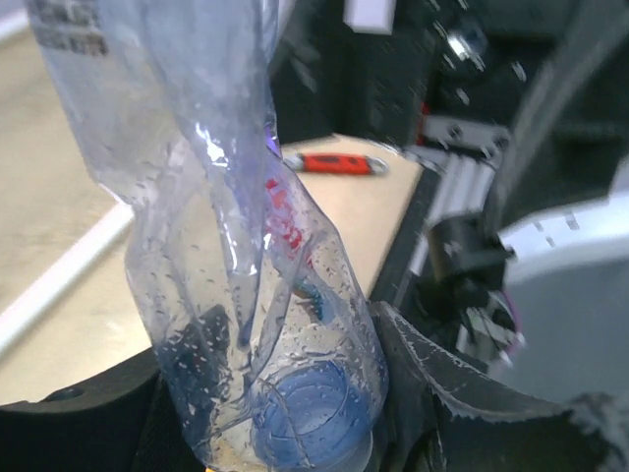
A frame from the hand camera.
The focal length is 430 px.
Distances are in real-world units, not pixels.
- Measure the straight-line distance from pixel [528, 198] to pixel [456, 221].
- Best guess: 31.7 centimetres.
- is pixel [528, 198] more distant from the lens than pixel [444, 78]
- No.
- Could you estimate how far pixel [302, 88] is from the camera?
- It's roughly 17.9 centimetres from the lens.
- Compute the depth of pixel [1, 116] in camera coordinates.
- Its depth is about 58.1 centimetres.
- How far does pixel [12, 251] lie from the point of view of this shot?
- It's about 47.3 centimetres away.
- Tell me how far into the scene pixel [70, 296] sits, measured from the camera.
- The depth is 45.5 centimetres.
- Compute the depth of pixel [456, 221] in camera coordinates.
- Depth: 42.1 centimetres.
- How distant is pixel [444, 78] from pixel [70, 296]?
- ~44.1 centimetres
